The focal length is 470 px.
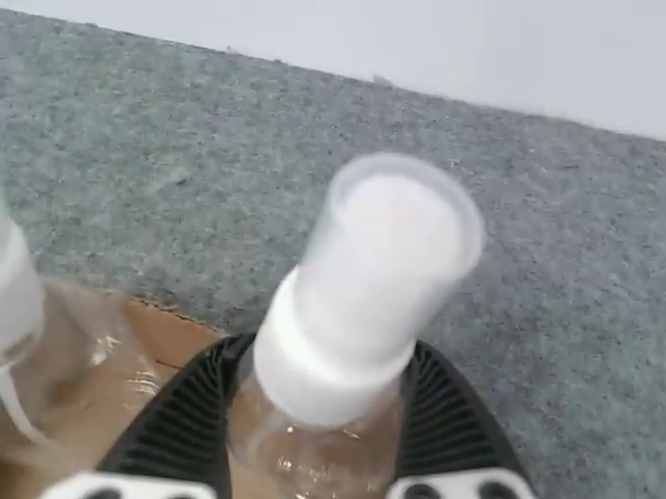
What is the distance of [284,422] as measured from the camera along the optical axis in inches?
4.36

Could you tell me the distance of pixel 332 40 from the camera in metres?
0.38

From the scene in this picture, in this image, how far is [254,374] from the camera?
109 millimetres

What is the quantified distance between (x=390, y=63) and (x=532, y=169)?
143 mm

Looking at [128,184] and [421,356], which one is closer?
[421,356]

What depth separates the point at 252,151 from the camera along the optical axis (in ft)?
1.11

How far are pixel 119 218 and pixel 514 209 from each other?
26.4cm

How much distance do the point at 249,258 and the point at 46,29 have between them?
0.886 ft

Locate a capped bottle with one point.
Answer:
[354, 291]

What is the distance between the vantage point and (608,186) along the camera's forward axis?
1.152ft

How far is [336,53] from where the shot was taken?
1.274ft

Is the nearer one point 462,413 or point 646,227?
point 462,413

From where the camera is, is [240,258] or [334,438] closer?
[334,438]

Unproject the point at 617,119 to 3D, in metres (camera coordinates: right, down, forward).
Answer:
(0.224, -0.108, 0.384)

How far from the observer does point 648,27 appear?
0.33 meters

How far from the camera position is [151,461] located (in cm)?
8.1

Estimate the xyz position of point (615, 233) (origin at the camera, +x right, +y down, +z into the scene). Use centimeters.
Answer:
(19.0, -1.2, 32.9)

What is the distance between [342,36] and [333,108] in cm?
6.4
